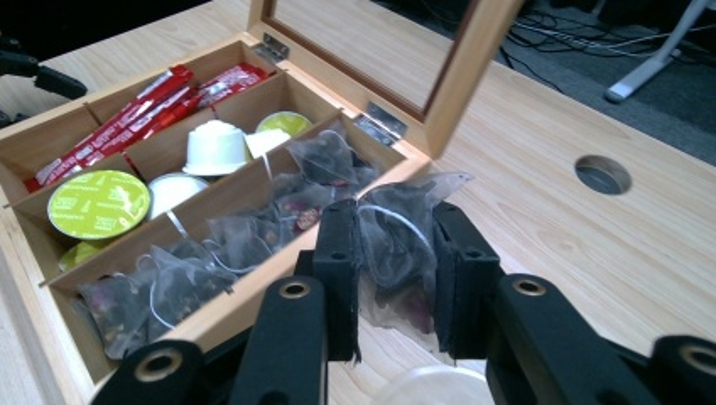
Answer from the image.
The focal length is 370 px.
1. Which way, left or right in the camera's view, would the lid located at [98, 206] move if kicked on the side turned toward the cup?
Left.
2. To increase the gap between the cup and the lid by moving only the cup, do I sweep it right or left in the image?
Right.
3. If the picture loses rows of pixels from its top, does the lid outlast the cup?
Yes.
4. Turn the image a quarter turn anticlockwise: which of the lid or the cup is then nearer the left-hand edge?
The cup.
